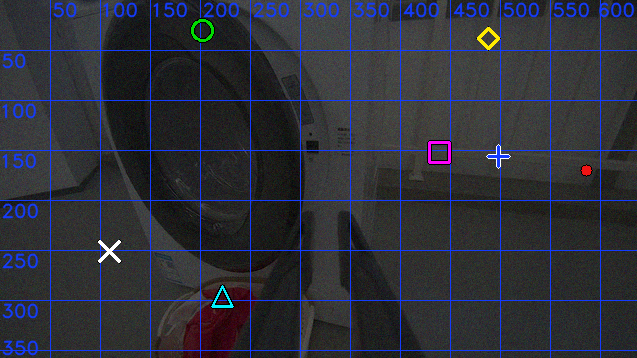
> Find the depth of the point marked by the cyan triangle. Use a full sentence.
The point marked by the cyan triangle has a depth from the camera of 53.5 cm.
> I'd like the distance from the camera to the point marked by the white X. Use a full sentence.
From the lens, the point marked by the white X is about 98.6 cm away.
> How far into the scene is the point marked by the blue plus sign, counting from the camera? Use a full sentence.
From the viewpoint of this photo, the point marked by the blue plus sign is 120.1 cm away.
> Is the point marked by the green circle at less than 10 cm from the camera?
No
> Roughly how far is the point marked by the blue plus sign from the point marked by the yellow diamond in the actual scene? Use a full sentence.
Going straight from the point marked by the blue plus sign to the point marked by the yellow diamond covers 54.5 cm.
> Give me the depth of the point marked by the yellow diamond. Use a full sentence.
Measured from the camera, the point marked by the yellow diamond is 103.3 cm away.
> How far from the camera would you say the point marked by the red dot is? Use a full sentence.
The picture puts the point marked by the red dot at a depth of 120.1 cm.
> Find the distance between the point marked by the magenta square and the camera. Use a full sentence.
In this image, the depth of the point marked by the magenta square is roughly 129.5 cm.
